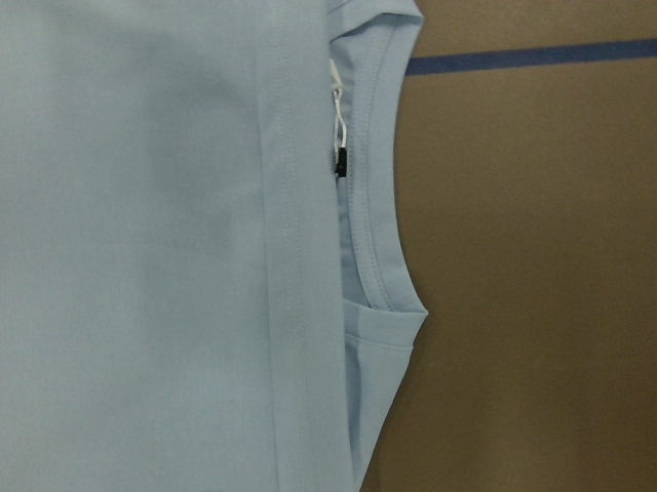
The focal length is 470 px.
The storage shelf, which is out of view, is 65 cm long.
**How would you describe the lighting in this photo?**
Rather dim, but clear enough

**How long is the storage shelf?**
65 cm

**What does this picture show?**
A folded light blue garment, with its neckline and a white cord showing, lies on a brown surface with a dark blue stripe.

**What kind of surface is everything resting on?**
A flat brown surface

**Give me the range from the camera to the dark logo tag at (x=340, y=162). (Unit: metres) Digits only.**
0.255

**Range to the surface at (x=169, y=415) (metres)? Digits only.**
0.252

